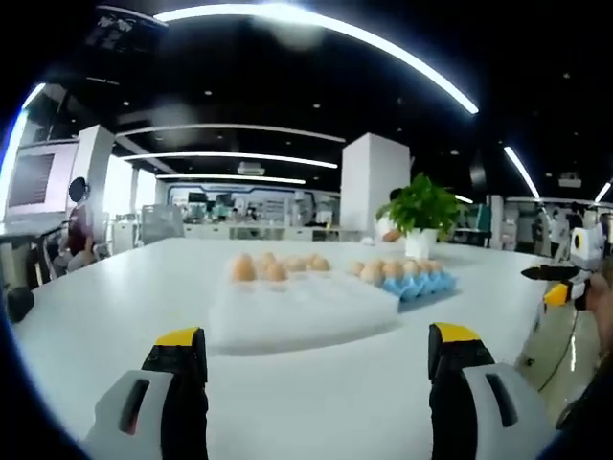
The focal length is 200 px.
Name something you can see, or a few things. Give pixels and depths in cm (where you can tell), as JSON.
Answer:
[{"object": "clear tray", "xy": [297, 310]}, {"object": "table", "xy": [316, 394], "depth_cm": 12.6}]

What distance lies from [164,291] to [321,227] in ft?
9.48

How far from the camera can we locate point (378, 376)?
145 millimetres

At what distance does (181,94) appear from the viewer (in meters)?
1.99

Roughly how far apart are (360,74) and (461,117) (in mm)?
1903

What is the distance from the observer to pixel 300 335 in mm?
214

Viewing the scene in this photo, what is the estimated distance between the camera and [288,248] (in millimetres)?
910

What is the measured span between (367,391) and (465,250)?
1366mm

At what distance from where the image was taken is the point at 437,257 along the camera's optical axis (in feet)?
2.66

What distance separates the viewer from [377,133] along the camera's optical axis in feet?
11.47

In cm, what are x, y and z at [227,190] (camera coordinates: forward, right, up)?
(531.3, -242.6, 125.1)

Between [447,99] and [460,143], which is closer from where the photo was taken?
[447,99]

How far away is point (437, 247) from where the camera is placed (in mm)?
1191

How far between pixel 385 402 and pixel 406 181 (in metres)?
4.11

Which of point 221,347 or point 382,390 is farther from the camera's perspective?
point 221,347

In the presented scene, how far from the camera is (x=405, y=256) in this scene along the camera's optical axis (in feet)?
2.72

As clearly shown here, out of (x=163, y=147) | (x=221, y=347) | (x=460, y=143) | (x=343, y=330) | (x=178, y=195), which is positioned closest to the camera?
(x=221, y=347)

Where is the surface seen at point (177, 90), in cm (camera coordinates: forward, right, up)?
(187.8, -195.5, 207.5)
